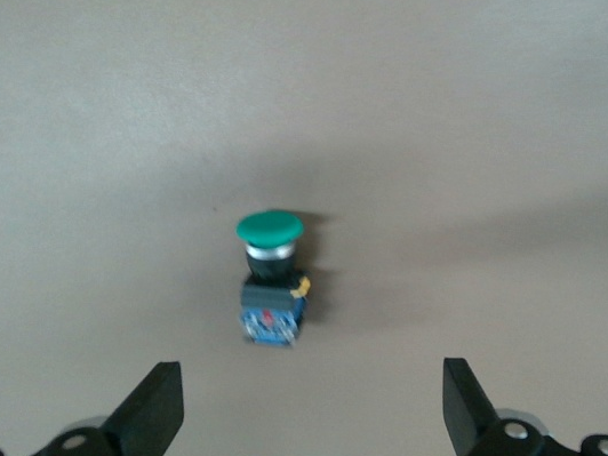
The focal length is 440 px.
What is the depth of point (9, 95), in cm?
28.8
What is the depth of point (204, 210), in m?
0.287
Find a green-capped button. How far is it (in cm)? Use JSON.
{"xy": [269, 229], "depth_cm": 25.6}
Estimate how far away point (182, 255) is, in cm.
29.9
